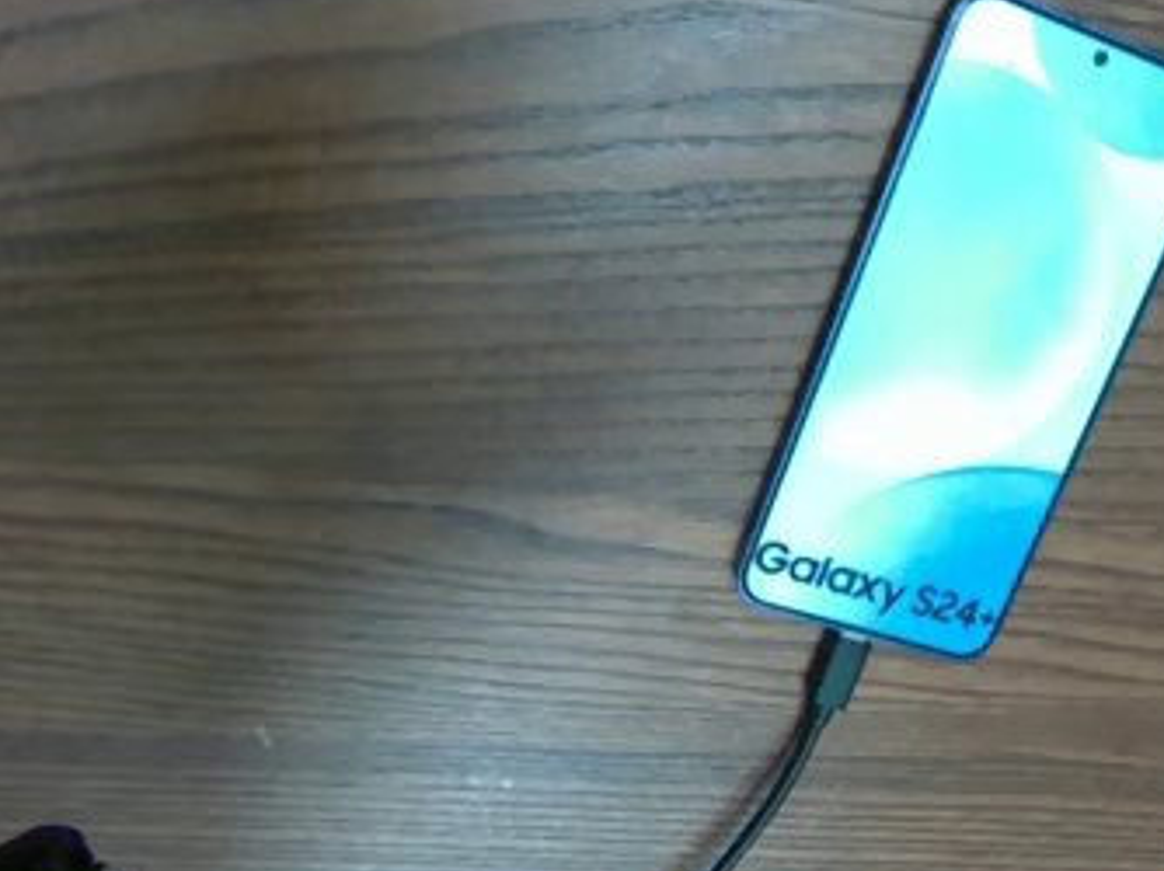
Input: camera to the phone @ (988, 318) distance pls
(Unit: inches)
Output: The camera is 11.3 inches from the phone @ (988, 318).
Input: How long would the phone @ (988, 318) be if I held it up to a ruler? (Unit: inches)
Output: Around 6.3 inches long.
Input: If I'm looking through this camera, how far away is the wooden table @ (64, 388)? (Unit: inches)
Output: 10.5 inches from the camera.
